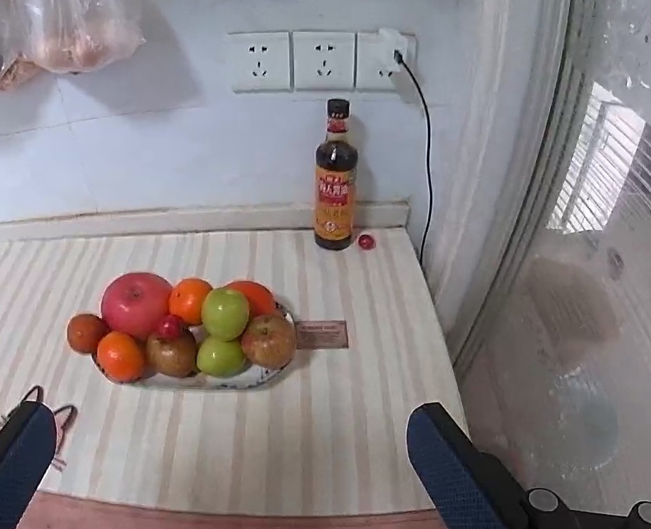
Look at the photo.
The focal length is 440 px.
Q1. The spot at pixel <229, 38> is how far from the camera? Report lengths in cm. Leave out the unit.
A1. 53.3

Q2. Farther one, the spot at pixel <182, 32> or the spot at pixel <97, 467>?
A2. spot at pixel <182, 32>

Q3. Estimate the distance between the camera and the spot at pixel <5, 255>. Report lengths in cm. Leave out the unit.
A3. 67.6

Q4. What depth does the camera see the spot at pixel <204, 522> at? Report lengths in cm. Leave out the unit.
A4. 39.8

